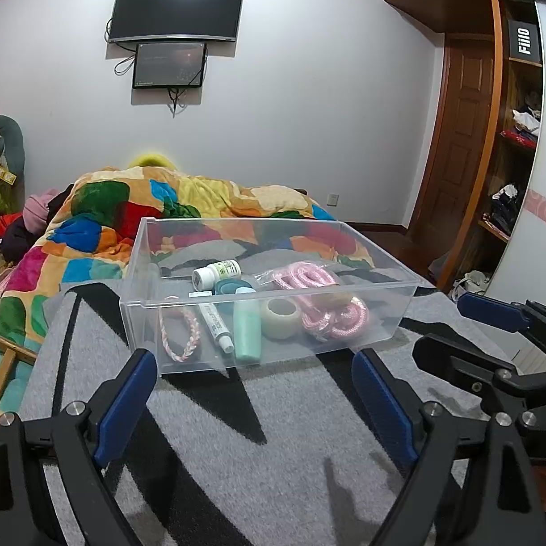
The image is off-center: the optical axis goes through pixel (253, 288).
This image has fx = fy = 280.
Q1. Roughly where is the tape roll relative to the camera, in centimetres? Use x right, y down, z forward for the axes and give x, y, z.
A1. 1.9, 2.8, 19.6

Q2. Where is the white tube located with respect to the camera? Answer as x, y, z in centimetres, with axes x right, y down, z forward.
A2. -2.6, 3.2, 18.2

